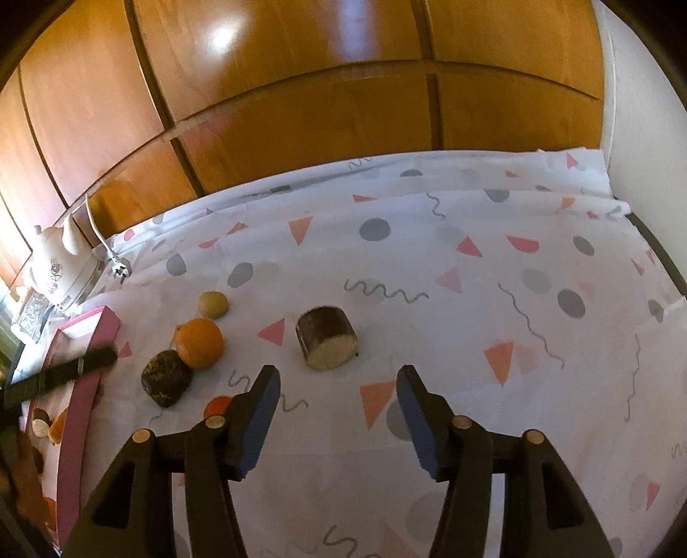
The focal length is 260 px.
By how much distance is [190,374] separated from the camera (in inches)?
7.04

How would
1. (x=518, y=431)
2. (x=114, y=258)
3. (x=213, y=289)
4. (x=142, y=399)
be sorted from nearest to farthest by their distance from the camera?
(x=518, y=431), (x=142, y=399), (x=213, y=289), (x=114, y=258)

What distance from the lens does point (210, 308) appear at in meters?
0.211

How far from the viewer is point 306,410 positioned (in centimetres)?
15.3

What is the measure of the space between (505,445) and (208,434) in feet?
0.314

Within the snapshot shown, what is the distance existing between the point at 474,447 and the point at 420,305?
133 mm

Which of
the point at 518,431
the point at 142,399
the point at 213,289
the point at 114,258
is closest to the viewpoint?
the point at 518,431

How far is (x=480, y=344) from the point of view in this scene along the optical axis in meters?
0.156

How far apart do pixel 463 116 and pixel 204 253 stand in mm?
390

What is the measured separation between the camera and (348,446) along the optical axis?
0.133m

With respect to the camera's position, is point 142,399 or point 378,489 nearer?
point 378,489

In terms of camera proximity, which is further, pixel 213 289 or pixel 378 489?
pixel 213 289

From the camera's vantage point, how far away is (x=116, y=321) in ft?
0.762

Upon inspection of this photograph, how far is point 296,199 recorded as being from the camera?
1.049 feet

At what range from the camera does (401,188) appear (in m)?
0.289

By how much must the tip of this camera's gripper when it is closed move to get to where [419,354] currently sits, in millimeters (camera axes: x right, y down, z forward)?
(52, -1, 34)

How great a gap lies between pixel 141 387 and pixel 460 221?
13.31 inches

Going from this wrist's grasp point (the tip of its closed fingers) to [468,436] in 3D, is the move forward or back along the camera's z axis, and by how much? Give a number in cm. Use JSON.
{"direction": "back", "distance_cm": 6.3}

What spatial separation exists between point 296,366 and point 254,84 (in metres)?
0.351

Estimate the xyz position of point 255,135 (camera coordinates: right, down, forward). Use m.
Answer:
(-0.117, -0.233, 0.312)

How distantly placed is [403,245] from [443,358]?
113 millimetres

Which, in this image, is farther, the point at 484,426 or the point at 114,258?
the point at 114,258

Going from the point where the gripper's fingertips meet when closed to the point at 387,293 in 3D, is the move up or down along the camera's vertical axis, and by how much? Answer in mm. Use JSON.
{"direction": "up", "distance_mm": 40}

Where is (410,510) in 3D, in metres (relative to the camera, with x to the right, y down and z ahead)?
(0.038, 0.110, 0.101)

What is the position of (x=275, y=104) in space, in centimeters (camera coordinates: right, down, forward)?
(-8.4, -26.4, 27.9)

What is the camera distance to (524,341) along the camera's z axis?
14.7cm

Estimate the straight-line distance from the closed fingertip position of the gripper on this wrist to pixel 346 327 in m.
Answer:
0.035
